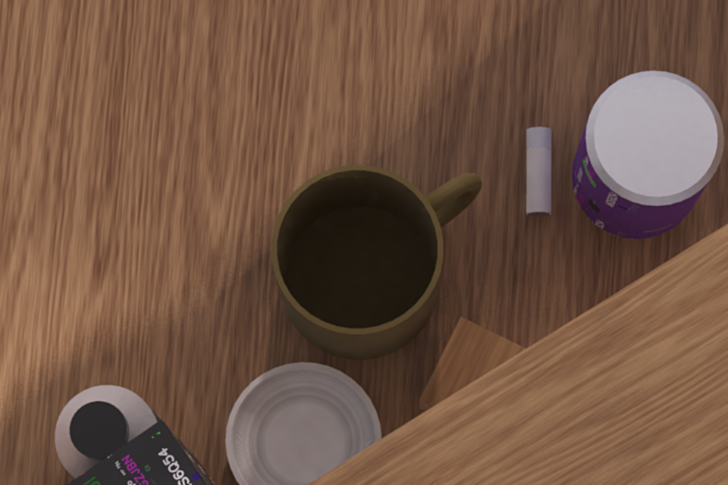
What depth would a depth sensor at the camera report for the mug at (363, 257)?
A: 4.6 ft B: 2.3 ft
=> A: 4.6 ft
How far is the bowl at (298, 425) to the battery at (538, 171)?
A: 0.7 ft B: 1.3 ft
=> A: 0.7 ft
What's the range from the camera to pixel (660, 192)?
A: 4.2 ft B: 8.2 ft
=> A: 4.2 ft
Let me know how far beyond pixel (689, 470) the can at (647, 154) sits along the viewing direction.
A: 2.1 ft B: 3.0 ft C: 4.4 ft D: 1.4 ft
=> D: 1.4 ft
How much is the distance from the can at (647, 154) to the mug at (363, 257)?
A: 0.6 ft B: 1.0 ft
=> A: 0.6 ft
